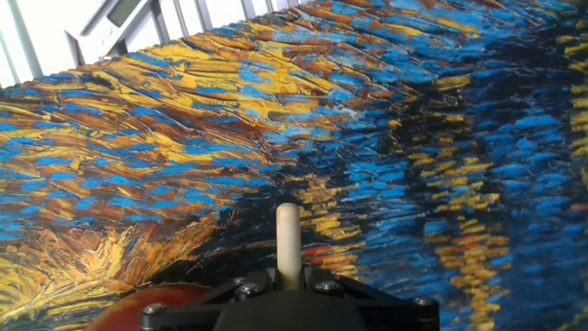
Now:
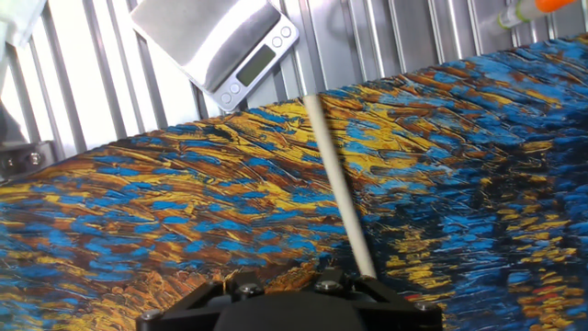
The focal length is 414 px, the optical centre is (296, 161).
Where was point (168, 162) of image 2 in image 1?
[48, 115]
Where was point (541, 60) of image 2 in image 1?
out of view
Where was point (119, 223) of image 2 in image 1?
[6, 181]
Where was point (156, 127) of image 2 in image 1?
[31, 77]
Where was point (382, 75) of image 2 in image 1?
[274, 9]
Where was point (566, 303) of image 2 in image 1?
[489, 254]
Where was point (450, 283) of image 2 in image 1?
[360, 234]
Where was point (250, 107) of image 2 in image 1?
[129, 50]
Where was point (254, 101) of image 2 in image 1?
[133, 44]
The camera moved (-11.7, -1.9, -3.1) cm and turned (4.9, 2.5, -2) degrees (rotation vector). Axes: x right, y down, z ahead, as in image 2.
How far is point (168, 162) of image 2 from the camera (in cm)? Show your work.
Match in image 1: (48, 115)
Lens distortion: small
With the camera's turn undone = (48, 115) rotated by (-4.9, -2.5, 2) degrees = (26, 141)
Disparity in x = 26 - 168 = -142 px
Pixels from centre = 26 - 296 = -270 px
Depth = (focal length · move right - pixels from centre · move ahead) / disparity = (414 · (-11.7) - (-270) · (-3.1)) / (-142) = (-4843.8 - 837) / (-142) = -5680.8 / (-142) = 40.0 cm
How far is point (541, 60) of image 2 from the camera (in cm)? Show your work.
Match in image 1: out of view, so can't triangulate
Estimated depth ≈ 41.6 cm
